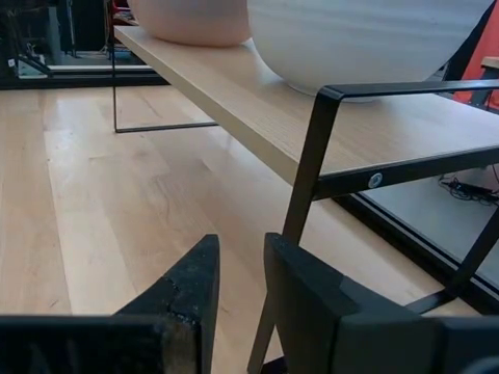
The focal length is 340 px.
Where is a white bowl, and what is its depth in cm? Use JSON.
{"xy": [329, 42], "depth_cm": 19.4}
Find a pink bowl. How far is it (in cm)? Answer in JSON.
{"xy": [195, 22], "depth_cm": 32.3}
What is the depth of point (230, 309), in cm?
24.9
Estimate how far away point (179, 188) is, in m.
0.386
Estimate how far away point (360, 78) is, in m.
0.202
